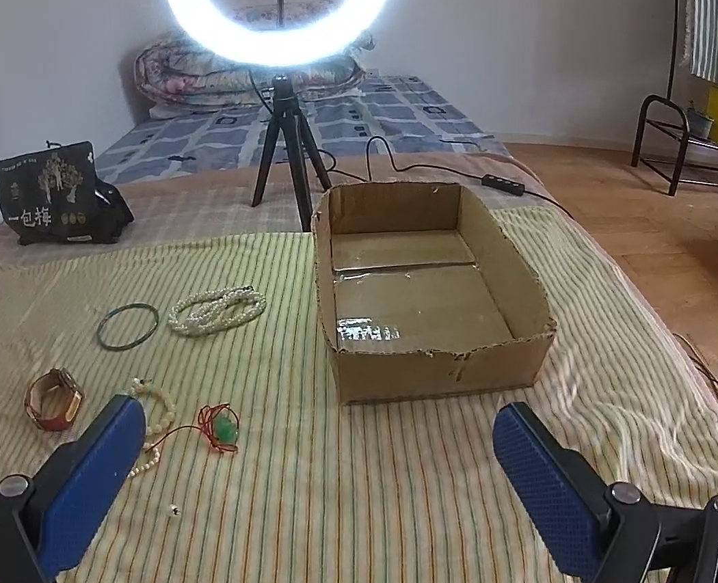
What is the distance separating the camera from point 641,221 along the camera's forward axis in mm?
1234

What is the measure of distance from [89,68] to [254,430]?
1.099 metres

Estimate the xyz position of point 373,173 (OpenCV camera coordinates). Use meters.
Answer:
(0.025, -0.189, 0.659)

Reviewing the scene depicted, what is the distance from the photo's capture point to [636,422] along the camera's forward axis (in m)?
0.273

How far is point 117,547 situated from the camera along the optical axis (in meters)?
0.205

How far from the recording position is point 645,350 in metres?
0.335

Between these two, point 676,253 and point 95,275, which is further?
point 676,253

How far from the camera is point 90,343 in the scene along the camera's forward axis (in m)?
0.355

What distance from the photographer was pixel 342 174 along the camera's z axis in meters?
0.658

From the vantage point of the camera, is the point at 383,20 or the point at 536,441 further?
the point at 383,20

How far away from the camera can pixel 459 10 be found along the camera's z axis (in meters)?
1.443

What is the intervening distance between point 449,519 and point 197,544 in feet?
0.520

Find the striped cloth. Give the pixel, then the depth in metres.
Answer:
[311, 519], 0.236 metres

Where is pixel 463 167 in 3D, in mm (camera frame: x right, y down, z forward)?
(182, -209, 681)

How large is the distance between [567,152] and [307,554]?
2.028m

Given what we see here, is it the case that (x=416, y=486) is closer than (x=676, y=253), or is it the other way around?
(x=416, y=486)

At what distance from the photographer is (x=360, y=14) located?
0.407 m

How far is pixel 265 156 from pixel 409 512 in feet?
1.538
